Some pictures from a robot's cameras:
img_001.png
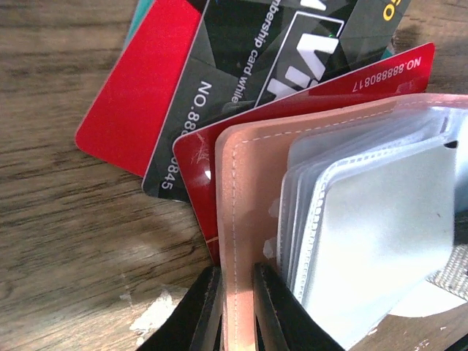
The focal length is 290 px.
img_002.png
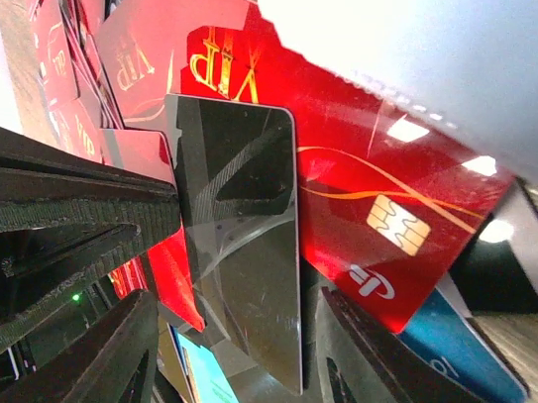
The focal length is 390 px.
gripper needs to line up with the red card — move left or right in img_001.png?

Left.

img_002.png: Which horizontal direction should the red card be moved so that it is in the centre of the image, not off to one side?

Left.

